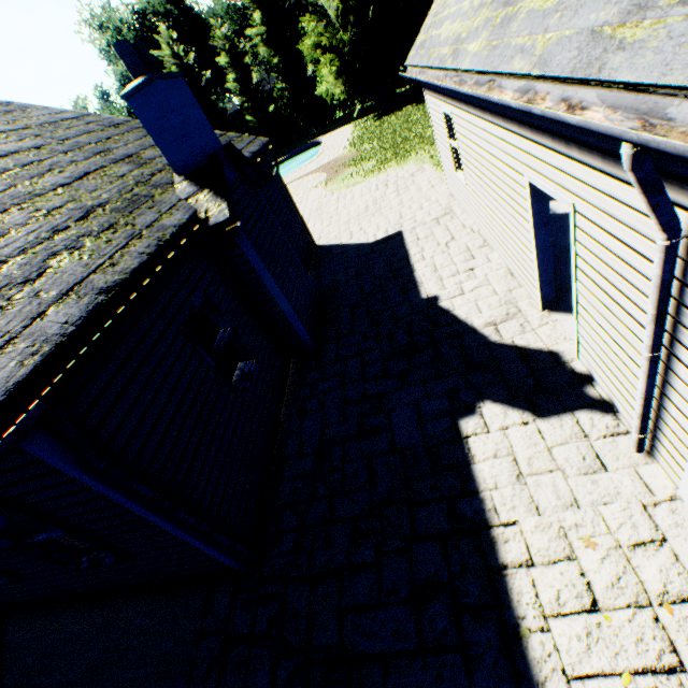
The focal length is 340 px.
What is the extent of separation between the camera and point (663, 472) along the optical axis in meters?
3.41

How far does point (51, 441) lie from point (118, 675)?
3.54 meters

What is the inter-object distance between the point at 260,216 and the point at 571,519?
6827 mm

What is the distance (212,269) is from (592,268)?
5.32 meters

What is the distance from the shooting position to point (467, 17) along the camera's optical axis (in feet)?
17.6

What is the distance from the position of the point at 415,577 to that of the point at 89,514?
343 cm

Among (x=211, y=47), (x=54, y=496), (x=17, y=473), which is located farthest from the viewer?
(x=211, y=47)

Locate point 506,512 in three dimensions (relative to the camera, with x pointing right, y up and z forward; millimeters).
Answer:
(1767, -1825, 3732)

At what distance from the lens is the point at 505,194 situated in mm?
5418

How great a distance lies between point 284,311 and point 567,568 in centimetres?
557

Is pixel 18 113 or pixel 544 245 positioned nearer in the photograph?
pixel 544 245

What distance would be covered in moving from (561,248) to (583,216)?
3.73m

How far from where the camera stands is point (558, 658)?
2.82 metres

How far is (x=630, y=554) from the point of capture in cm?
309

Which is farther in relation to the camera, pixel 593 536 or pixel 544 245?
pixel 544 245

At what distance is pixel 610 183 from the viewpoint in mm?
2742

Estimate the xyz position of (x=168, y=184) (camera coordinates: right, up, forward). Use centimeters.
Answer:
(-304, 276, 595)

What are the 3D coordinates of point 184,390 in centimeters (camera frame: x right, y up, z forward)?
(-203, -59, 438)

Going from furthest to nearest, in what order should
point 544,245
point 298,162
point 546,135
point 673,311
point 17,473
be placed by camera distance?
point 298,162 > point 544,245 > point 546,135 > point 17,473 > point 673,311

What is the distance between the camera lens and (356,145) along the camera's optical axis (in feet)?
73.3

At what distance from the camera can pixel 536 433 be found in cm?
421

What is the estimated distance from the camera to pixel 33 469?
117 inches

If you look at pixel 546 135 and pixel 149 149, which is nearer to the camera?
pixel 546 135
